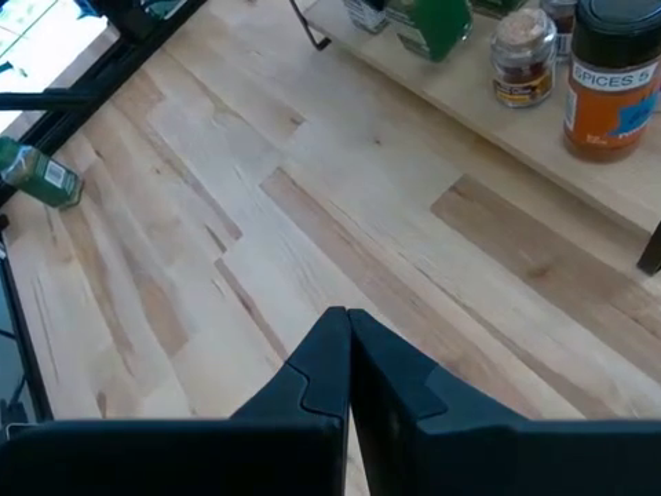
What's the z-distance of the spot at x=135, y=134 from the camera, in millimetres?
593 mm
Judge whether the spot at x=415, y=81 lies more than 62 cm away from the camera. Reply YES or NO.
NO
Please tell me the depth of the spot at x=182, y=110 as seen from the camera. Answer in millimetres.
572 mm
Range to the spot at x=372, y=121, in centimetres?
43.9 cm
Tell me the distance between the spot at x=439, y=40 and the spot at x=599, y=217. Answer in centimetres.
18.0 cm
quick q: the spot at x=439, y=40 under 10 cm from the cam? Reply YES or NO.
NO
